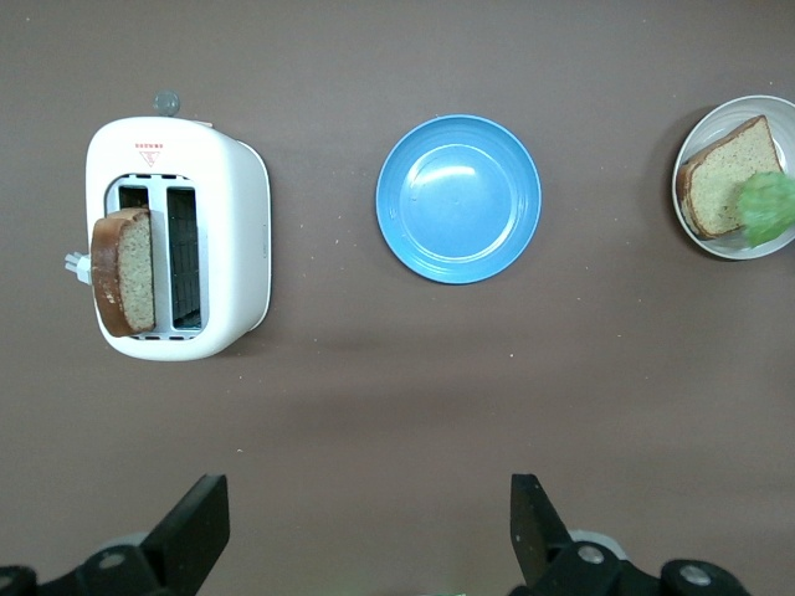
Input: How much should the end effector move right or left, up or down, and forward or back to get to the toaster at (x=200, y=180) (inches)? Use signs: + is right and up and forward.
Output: [-6.6, 5.8, 10.7]
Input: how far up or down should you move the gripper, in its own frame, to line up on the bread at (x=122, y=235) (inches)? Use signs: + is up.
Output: 3.8
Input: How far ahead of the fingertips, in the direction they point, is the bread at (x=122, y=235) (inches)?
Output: 8.8
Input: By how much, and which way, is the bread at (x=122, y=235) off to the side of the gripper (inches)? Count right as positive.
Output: -8.3
